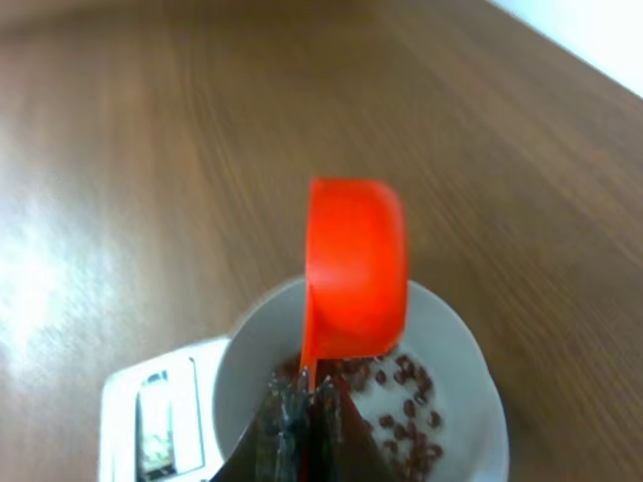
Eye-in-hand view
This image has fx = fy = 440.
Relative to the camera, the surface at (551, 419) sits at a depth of 25 cm.
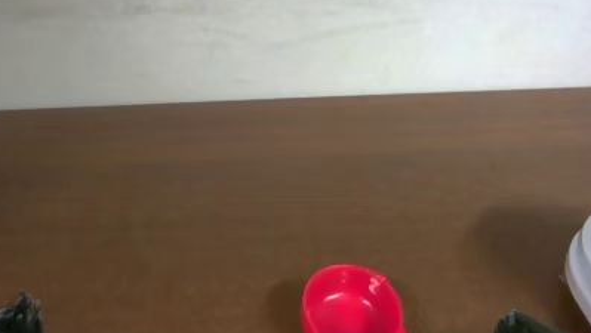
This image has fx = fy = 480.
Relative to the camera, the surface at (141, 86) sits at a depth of 62 cm.
